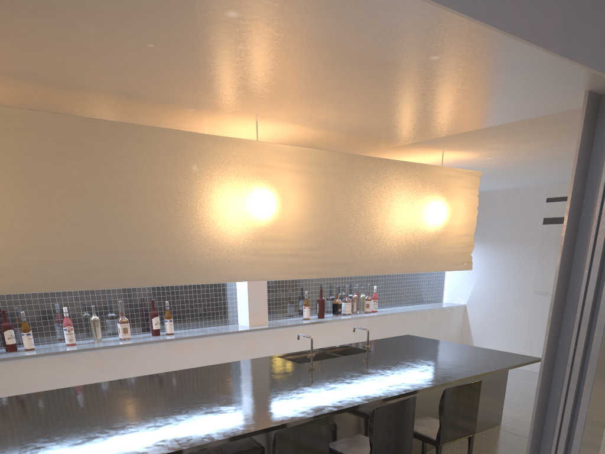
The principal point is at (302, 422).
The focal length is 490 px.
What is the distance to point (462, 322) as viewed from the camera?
12.8 feet

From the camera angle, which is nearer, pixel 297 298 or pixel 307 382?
pixel 307 382

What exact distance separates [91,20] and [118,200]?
0.50 m

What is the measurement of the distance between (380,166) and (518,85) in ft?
2.20

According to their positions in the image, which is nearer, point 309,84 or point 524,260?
point 309,84

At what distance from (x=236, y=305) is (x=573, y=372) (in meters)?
1.97

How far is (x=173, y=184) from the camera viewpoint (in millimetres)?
1386

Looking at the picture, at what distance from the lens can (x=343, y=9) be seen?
806 mm

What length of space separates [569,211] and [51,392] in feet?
5.72

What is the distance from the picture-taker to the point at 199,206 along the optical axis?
4.74 feet

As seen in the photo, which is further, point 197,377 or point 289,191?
point 197,377

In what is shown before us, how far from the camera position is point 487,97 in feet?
4.24

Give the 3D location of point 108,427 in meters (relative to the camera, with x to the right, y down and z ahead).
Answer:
(-0.56, 0.01, 1.40)

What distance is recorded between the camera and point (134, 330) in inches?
101

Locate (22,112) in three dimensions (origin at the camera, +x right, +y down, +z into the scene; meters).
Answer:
(-0.66, -0.73, 1.14)

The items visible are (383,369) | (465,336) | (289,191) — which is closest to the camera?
(289,191)

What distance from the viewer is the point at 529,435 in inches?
61.4

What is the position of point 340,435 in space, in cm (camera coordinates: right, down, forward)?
(14, 5, 180)

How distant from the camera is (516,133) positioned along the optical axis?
67.4 inches

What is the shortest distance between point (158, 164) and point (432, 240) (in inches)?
47.6

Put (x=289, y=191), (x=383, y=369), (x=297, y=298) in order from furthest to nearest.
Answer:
(x=297, y=298) > (x=383, y=369) > (x=289, y=191)

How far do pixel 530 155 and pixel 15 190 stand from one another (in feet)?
6.64

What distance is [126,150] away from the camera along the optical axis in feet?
4.23
